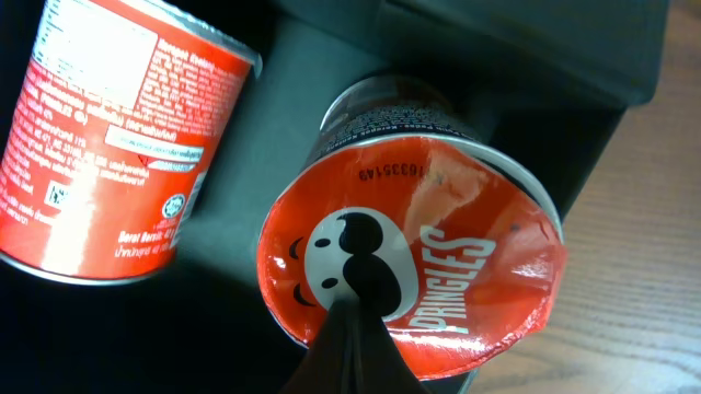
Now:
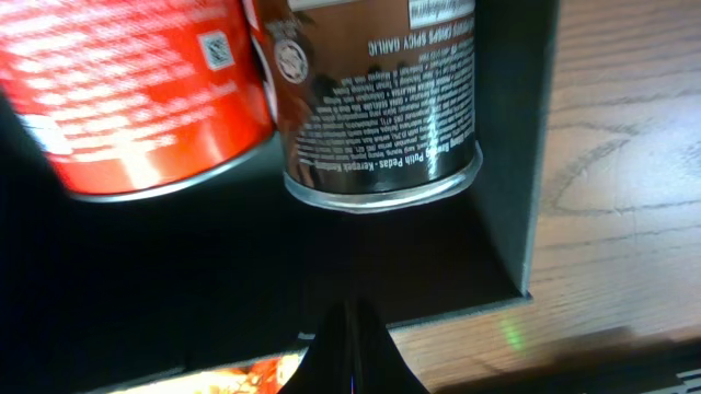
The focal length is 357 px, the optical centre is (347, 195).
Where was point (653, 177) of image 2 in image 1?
out of view
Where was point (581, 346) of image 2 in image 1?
out of view
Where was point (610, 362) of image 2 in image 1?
out of view
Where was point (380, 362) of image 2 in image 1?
on the gripper
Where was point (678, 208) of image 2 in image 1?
out of view
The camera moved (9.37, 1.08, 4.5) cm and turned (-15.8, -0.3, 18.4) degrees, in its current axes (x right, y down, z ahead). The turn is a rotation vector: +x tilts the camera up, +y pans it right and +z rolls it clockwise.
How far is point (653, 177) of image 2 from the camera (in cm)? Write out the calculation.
In image 1: out of view, so can't triangulate
Estimated depth ~ 20.5 cm
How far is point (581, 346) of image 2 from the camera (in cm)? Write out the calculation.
In image 1: out of view, so can't triangulate
Estimated depth ~ 27.8 cm
